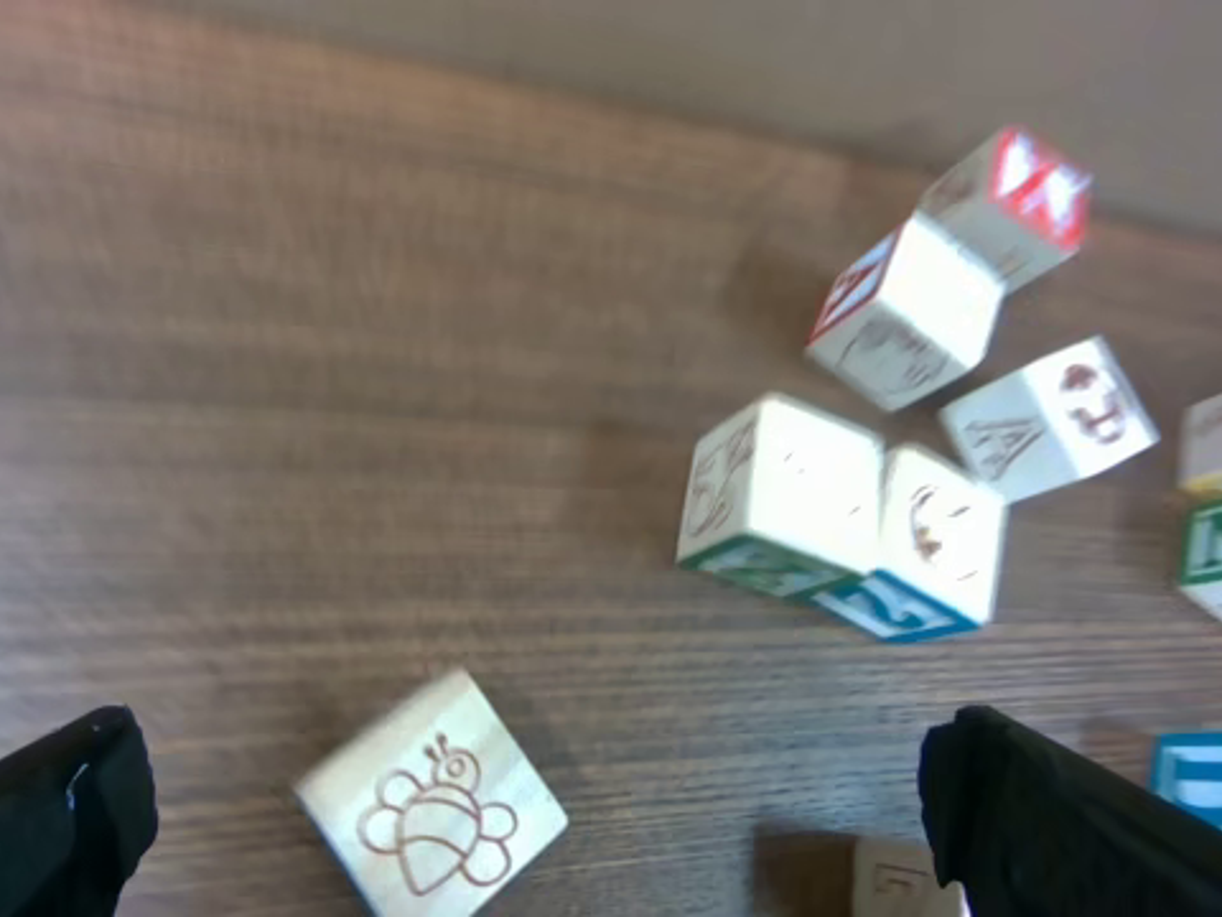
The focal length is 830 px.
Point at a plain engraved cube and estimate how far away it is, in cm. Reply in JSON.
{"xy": [910, 306], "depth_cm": 20.0}
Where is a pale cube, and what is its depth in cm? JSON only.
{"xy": [1011, 194], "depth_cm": 22.3}
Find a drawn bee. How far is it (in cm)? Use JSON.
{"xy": [428, 826], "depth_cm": 12.8}
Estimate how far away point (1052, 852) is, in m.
0.076
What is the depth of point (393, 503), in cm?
17.4
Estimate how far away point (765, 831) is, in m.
0.177
